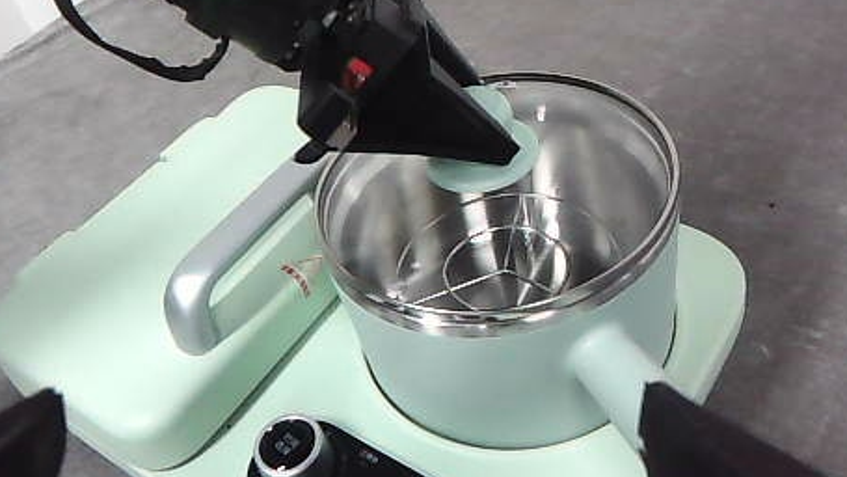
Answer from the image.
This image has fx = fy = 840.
If I want to set a napkin beside the pot handle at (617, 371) on the side facing the knob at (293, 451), which side of the pot handle is that in the image, left or right? Answer: Left.
If one arm comes in from the left edge of the photo and another from the right, which arm is farther from the pot handle, left or right? Answer: Left.
If the knob were shoved to the left across the picture, would it head toward the middle or the edge? Answer: The edge.
Once the picture is rotated 180 degrees, which would have the larger top-origin y pixel value, the pot handle or the knob? Answer: The pot handle.
